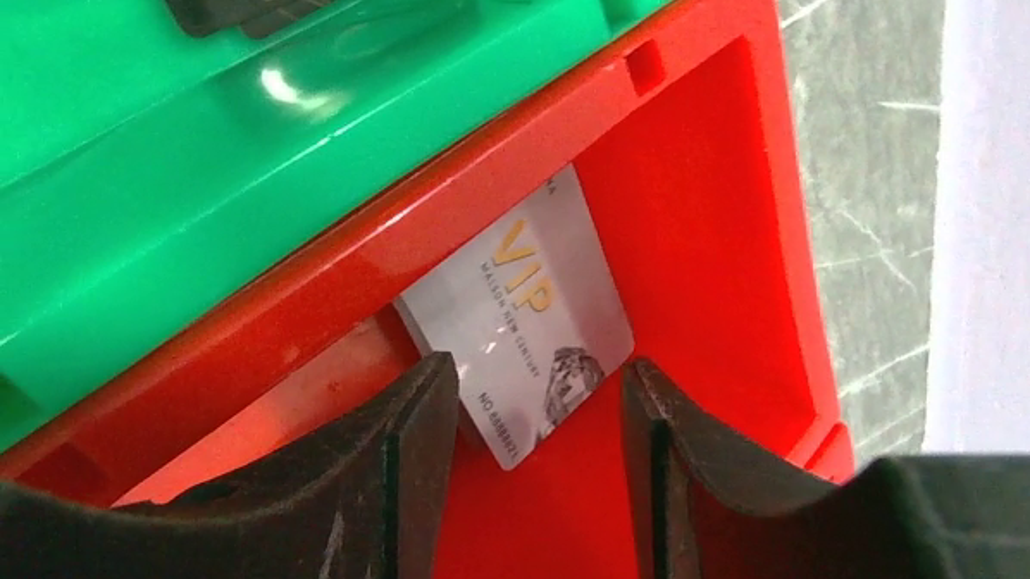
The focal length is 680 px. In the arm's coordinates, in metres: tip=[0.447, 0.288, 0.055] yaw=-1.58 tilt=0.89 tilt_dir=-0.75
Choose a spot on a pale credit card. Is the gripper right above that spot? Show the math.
Pale credit card: at (526, 311)
Where the gripper would land: (481, 328)
Gap right in the image ~ 0.014 m
Gap up in the image ~ 0.002 m
Image right, in the arm's axes = (cos(yaw), sin(yaw)) = (cos(-1.58), sin(-1.58)) = (-0.009, -1.000)
Image up, in the arm's axes = (-sin(yaw), cos(yaw)) = (1.000, -0.009)
Move = gap right * image right + gap up * image up = 0.014 * (-0.009, -1.000) + 0.002 * (1.000, -0.009) = (0.002, -0.014) m
Target = tip + move = (0.447, 0.288) + (0.002, -0.014) = (0.449, 0.274) m
Length of the move = sqrt(0.002**2 + (-0.014)**2) = 0.014 m
Lined up (within 0.02 m)? 0.014 < 0.02, so yes
